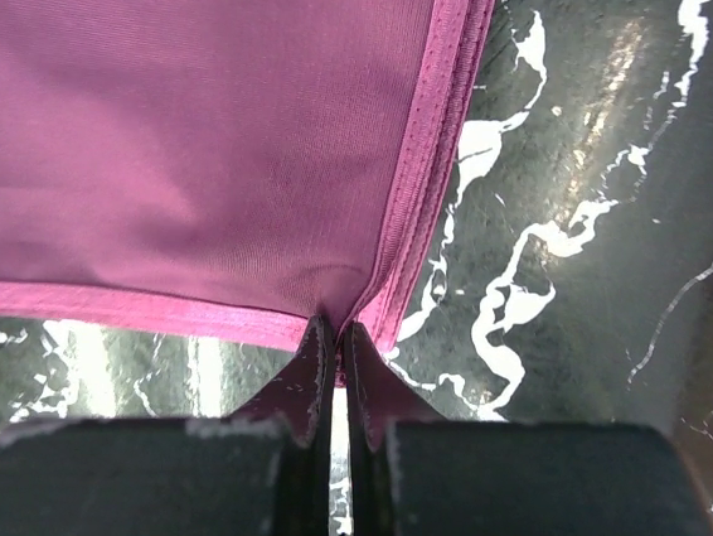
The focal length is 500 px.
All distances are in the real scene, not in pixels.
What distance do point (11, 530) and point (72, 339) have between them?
19.2 cm

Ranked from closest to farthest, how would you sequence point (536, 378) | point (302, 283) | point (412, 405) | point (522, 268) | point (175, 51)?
point (412, 405) < point (175, 51) < point (302, 283) < point (522, 268) < point (536, 378)

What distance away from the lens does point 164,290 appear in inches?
6.11

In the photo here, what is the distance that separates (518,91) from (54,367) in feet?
0.682

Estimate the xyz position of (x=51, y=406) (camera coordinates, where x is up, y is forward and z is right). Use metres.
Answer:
(-0.064, 0.222, -0.140)

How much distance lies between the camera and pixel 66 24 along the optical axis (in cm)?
12.0

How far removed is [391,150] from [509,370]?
109 millimetres

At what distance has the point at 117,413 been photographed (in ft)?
0.726

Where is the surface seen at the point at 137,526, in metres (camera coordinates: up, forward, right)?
(-0.016, 0.030, -0.013)

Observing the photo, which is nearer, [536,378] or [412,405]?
[412,405]

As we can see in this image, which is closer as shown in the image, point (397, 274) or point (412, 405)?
point (412, 405)

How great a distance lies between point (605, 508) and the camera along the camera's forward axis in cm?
3.1

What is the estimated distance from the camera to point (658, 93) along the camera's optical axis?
0.434 ft

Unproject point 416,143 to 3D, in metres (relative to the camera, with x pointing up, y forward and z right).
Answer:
(0.032, 0.125, 0.015)

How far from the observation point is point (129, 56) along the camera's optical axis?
12.2 cm

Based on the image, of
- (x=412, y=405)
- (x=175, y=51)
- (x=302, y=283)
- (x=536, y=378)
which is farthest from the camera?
(x=536, y=378)

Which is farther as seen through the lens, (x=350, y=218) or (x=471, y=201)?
(x=471, y=201)

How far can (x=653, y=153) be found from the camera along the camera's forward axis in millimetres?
141

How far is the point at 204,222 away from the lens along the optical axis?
0.138 metres

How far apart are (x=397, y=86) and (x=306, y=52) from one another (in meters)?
0.023

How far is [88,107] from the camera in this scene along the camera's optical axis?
0.127m

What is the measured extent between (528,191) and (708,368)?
108 mm
